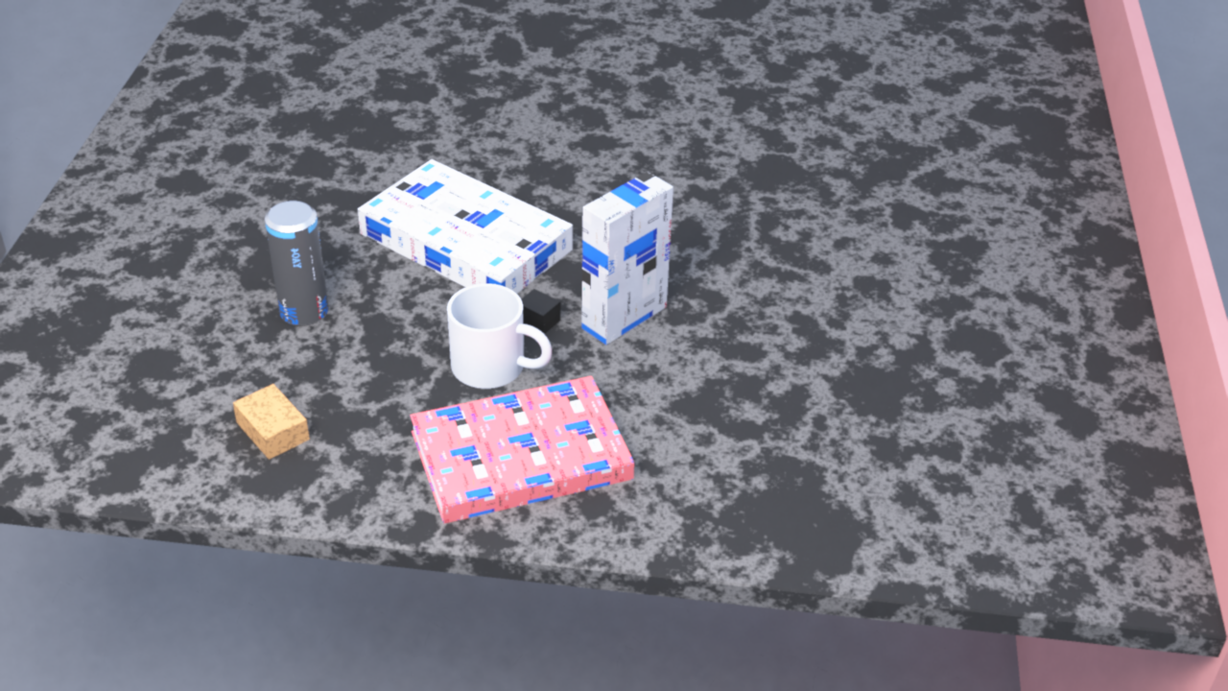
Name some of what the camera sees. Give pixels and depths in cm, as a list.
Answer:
- mug [490, 347]: 156.1 cm

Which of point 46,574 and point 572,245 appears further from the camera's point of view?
point 46,574

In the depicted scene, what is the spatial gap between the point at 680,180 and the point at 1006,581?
2.270 feet

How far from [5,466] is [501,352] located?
49.7cm

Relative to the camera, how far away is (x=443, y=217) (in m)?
1.758

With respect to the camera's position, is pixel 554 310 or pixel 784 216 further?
pixel 784 216

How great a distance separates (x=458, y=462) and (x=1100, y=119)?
1.038 meters

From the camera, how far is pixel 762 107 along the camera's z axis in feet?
6.625

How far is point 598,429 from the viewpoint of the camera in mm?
1520

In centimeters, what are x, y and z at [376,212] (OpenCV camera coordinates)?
(-27.3, -15.3, 176.2)

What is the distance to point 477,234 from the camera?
1.734m

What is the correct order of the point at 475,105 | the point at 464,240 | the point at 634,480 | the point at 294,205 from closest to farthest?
the point at 634,480, the point at 294,205, the point at 464,240, the point at 475,105

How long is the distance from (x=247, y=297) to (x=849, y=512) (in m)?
0.704

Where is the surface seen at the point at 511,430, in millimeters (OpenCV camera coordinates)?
(-101, 84, 1517)

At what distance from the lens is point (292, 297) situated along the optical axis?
163.4 cm

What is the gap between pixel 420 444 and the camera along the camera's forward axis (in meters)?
1.499

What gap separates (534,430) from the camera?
1.517m

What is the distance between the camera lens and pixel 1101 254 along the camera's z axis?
5.882 ft
